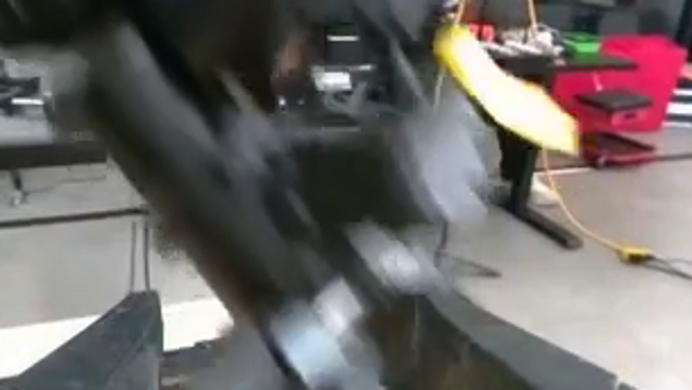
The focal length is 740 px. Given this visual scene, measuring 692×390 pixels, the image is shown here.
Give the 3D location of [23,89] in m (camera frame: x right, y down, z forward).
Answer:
(-0.486, -0.160, 1.047)

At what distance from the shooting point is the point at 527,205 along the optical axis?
11.501ft

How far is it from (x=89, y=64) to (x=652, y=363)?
2.526 m

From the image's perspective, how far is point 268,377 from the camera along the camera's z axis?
231mm

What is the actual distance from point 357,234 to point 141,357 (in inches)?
6.48

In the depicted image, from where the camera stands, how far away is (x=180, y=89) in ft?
0.784

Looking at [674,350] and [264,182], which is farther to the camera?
[674,350]

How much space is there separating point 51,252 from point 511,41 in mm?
1933

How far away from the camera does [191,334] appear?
2.585 ft

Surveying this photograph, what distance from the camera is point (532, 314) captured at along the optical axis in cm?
269.1

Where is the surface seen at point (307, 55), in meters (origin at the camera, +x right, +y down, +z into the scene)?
(-0.013, -0.044, 0.234)

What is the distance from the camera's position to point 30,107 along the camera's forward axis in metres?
1.005

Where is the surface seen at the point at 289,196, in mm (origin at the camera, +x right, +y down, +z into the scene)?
(-20, 0, 245)

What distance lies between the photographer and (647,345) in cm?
257.3

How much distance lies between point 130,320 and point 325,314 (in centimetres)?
16.2

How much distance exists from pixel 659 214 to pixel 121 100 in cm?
373.2

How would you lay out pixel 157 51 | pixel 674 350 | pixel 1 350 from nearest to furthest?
pixel 157 51, pixel 1 350, pixel 674 350

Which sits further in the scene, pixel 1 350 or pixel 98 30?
pixel 1 350

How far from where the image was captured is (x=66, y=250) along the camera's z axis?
8.900 ft

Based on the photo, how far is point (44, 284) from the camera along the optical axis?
246.1cm

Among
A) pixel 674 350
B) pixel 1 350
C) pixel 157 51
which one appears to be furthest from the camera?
pixel 674 350

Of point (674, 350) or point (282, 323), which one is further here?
point (674, 350)

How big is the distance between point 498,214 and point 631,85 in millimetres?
1340
